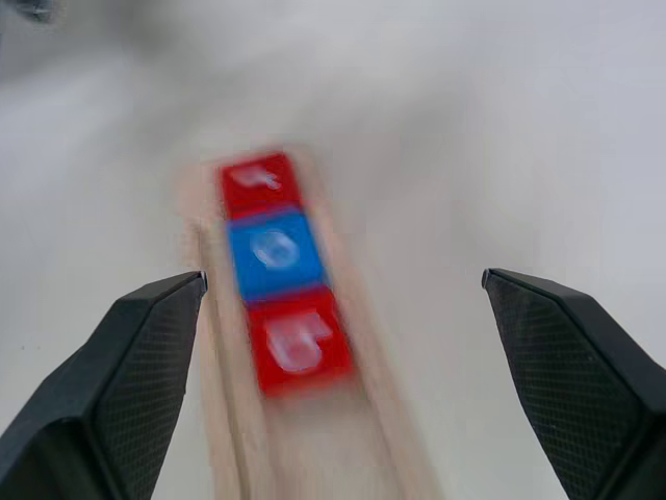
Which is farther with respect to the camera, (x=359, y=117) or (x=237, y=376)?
(x=359, y=117)

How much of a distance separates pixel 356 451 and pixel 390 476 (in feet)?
0.040

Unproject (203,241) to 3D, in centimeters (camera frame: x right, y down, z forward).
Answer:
(-4.8, -0.3, 15.8)

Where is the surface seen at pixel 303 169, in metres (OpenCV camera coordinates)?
(-0.010, -0.034, 0.174)

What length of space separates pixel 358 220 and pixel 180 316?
0.091m

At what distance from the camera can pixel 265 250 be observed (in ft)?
0.482

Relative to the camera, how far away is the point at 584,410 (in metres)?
0.066

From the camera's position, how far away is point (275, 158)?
0.169m

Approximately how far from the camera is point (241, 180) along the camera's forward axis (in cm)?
16.3

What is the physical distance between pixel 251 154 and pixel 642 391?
0.156 metres

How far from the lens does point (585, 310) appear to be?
2.81 inches

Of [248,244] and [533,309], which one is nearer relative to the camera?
[533,309]

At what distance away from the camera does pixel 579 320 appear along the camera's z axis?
0.227 ft

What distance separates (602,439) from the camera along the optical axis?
0.204ft

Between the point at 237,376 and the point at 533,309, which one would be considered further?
the point at 237,376

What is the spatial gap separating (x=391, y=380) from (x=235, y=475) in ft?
0.185

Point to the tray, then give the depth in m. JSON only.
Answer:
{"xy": [224, 436], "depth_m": 0.129}

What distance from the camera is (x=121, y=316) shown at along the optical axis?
0.071 metres
